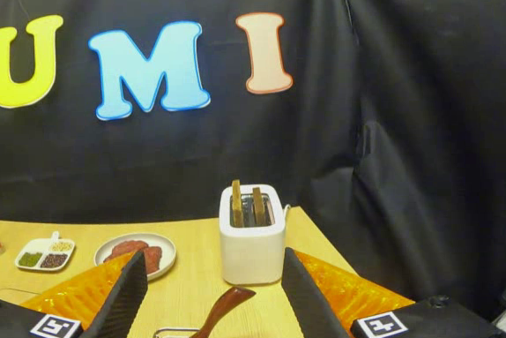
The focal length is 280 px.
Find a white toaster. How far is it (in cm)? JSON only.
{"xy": [251, 234], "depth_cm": 46.4}
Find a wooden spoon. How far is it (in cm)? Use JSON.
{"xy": [207, 331], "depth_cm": 27.4}
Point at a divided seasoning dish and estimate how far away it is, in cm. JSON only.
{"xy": [46, 253], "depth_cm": 60.0}
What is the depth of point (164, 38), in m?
0.818
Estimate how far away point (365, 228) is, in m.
0.877
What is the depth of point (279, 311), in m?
0.407
